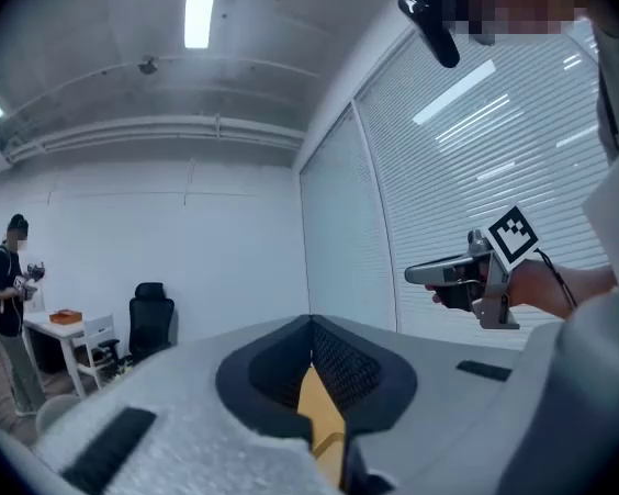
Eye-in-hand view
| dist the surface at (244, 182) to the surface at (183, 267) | 4.0 feet |
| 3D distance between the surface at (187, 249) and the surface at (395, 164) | 6.6 feet |
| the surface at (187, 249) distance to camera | 5.1 feet |
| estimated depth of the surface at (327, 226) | 4.5 feet |
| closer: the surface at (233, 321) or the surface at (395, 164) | the surface at (395, 164) |
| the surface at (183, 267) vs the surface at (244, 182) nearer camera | the surface at (183, 267) |
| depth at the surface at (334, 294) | 4.3 feet |
